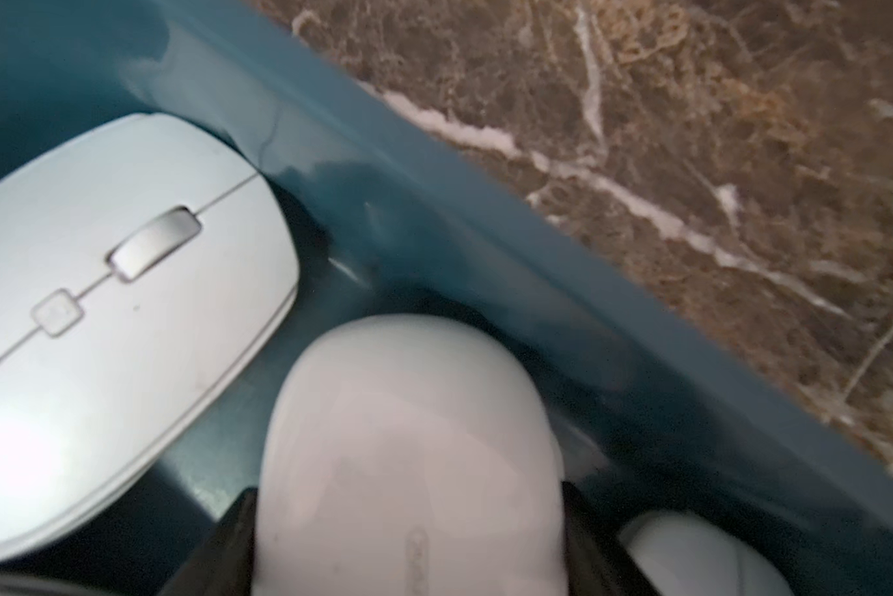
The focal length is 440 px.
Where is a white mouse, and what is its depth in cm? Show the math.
Location: (409, 413)
Edge pixels: (259, 483), (560, 483)
Size in pixels = 560 − 259 = 301 px
Real size ≈ 5.3 cm
Distance = focal length × real size / size in pixels = 440 × 5.3 / 301 = 7.7 cm
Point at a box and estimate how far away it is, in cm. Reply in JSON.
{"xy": [386, 141], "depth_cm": 5.0}
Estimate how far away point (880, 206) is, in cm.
12.8
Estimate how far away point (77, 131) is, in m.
0.092
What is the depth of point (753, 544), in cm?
11.0
